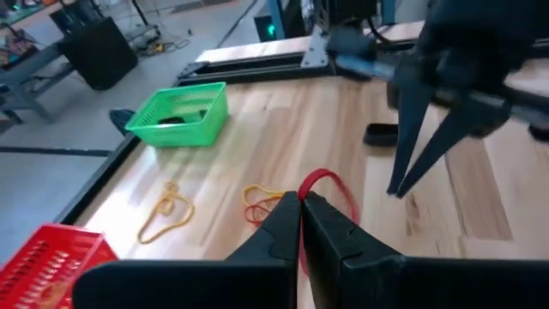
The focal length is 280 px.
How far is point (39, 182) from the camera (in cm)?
216.7
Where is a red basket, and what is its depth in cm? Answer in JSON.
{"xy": [63, 250], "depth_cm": 35.1}
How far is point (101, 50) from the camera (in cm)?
305.2
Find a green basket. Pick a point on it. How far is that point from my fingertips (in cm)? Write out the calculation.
Where the fingertips would meet: pixel (302, 205), depth: about 11.0 cm
Green basket: pixel (195, 103), depth: about 51.7 cm
Ahead = object depth - fingertip depth = 51.7 - 11.0 = 40.7 cm
Right of the fingertips: about -16.1 cm
Down from the fingertips: about -11.8 cm
Total distance = sqrt(ahead^2 + right^2 + down^2) = sqrt(40.7^2 + (-16.1)^2 + (-11.8)^2) = 45.3 cm
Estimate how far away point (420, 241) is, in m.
0.27
